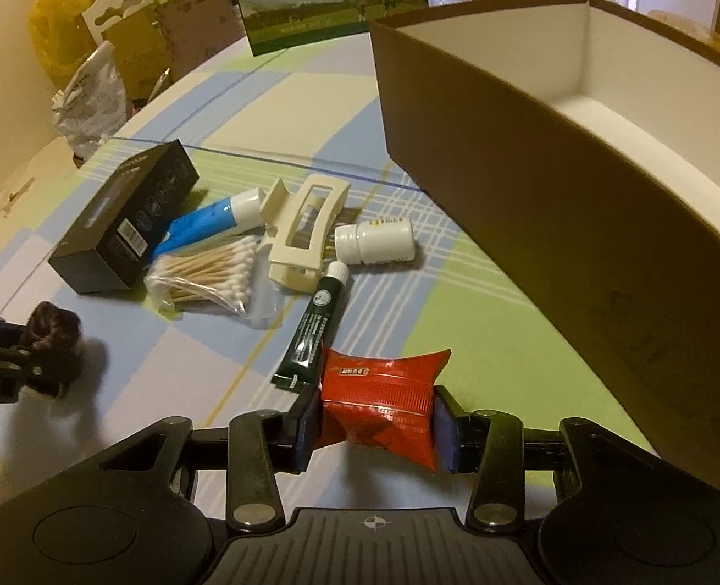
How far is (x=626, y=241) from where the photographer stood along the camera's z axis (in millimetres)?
133

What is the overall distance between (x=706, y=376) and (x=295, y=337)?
0.662 feet

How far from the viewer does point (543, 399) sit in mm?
191

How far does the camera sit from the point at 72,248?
24.8 centimetres

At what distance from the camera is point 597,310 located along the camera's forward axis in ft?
0.558

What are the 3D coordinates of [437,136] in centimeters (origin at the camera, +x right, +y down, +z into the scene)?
(4.7, -9.5, 23.6)

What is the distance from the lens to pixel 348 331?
9.24 inches

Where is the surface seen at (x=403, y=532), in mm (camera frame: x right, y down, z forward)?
(6, 36, 54)

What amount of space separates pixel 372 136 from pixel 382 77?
0.297 ft

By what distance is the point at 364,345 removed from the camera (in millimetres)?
228

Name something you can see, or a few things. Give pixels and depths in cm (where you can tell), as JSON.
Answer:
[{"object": "red foil packet", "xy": [381, 402], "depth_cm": 13.0}, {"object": "dark green tube", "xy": [315, 326], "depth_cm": 22.7}, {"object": "yellow bag", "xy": [60, 27]}, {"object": "large brown box", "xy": [557, 224], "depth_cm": 17.2}, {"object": "white bottle", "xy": [375, 243], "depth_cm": 24.4}, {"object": "plastic bag", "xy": [92, 98], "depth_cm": 94.3}]

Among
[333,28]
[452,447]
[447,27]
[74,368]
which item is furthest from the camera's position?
[333,28]

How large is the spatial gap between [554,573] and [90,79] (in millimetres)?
1361

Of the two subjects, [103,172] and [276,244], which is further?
[103,172]

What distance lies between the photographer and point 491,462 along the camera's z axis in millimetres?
72

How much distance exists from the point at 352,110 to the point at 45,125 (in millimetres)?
1717

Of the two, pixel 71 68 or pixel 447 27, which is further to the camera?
pixel 71 68

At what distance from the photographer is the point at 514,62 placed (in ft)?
1.010
